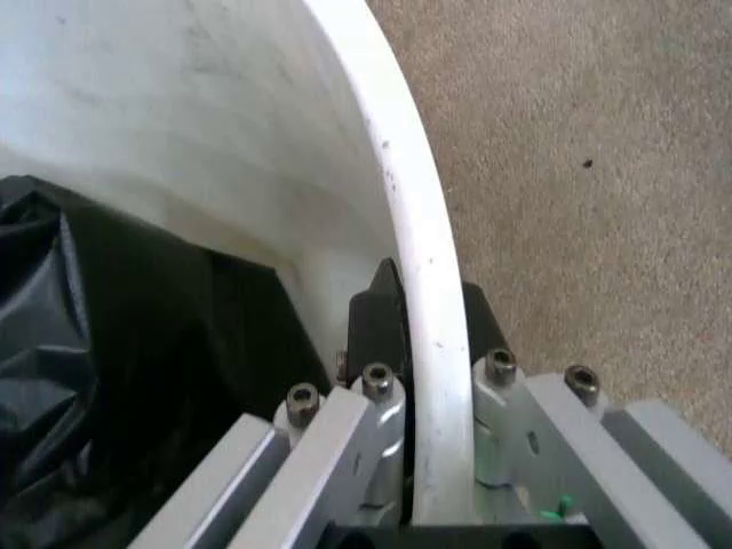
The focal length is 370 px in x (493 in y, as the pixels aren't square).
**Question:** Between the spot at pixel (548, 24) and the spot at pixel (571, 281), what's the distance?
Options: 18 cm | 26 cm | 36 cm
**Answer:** 18 cm

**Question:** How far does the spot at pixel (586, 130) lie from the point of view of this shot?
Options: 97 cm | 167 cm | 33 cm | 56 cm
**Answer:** 33 cm

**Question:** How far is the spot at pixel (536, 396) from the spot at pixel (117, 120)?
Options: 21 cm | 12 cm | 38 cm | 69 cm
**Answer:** 21 cm

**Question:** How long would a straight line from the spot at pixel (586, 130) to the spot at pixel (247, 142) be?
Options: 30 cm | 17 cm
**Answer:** 30 cm

